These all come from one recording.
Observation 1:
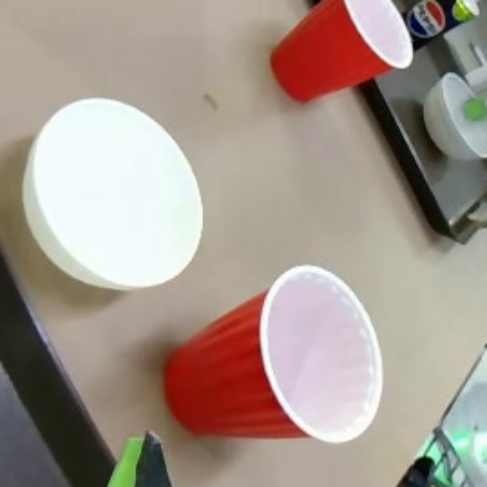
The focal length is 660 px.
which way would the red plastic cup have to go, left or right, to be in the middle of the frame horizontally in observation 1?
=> left
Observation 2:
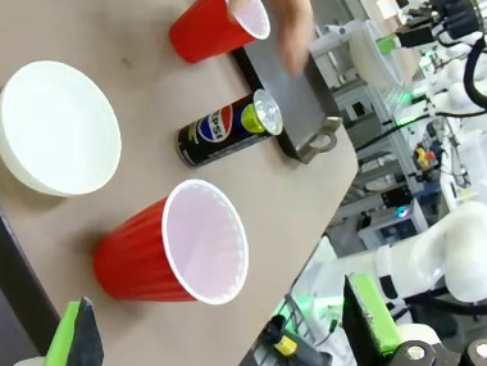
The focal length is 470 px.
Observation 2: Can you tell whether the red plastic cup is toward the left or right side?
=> left
